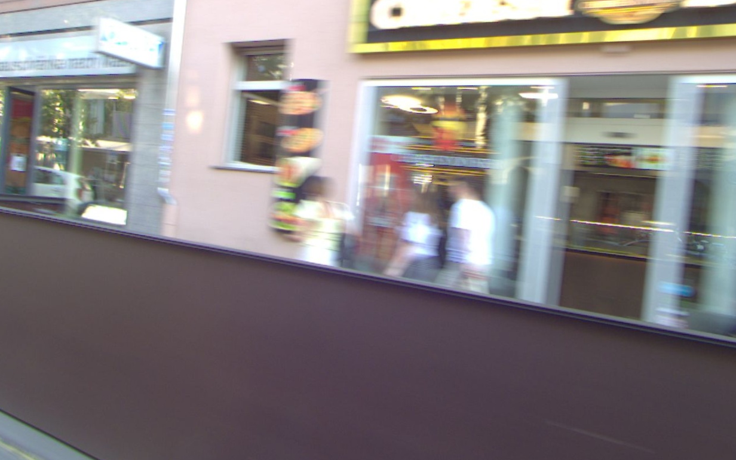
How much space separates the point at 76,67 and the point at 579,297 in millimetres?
8799

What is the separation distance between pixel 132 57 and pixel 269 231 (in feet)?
10.8

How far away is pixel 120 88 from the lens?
30.9 ft

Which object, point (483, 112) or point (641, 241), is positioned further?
point (483, 112)

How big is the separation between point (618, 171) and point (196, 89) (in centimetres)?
677

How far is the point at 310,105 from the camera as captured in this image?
7594 mm

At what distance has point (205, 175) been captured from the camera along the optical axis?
337 inches

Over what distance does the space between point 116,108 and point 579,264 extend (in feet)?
34.9

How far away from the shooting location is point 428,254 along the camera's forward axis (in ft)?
18.5

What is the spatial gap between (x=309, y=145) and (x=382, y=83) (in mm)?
1228

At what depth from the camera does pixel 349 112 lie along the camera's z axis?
291 inches

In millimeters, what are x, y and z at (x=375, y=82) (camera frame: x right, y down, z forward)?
(84, -1743, 7228)

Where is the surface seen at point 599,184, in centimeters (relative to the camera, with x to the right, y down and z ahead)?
(415, -80, 1080)

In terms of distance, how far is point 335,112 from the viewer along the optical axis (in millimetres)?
7483

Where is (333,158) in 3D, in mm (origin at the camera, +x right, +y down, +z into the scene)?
(-446, -885, 7500)

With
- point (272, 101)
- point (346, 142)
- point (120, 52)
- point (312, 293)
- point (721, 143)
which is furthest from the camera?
point (272, 101)

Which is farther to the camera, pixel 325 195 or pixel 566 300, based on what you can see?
pixel 566 300

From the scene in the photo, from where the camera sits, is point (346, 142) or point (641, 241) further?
point (641, 241)

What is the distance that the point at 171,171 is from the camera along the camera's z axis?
29.2ft

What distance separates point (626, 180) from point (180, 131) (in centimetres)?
764

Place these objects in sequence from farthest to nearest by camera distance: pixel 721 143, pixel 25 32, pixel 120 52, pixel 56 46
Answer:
1. pixel 25 32
2. pixel 56 46
3. pixel 120 52
4. pixel 721 143

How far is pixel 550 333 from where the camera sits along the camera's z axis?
6739mm

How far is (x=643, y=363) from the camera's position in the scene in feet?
19.0
